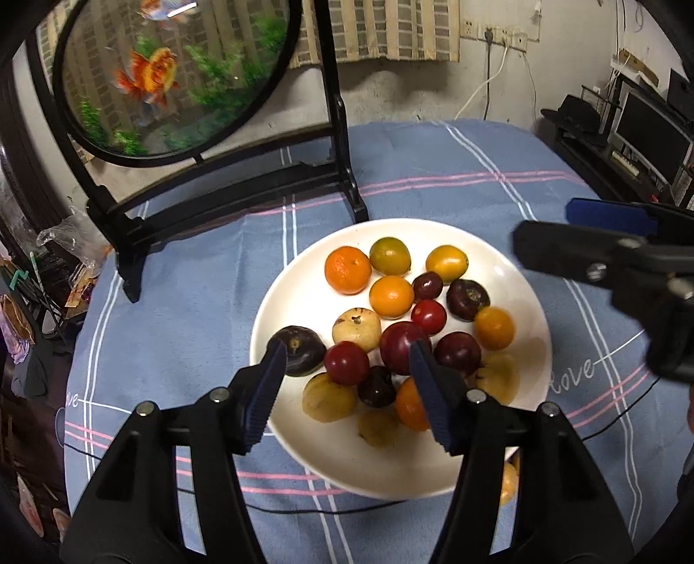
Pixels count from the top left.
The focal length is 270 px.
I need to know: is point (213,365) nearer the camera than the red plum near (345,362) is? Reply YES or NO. NO
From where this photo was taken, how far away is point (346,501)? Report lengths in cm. ~14.8 cm
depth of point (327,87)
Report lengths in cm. ~23.5 cm
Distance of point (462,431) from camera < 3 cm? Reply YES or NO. NO
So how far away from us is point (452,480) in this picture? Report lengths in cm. ~12.9 cm
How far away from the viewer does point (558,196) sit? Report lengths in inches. ~11.7 in
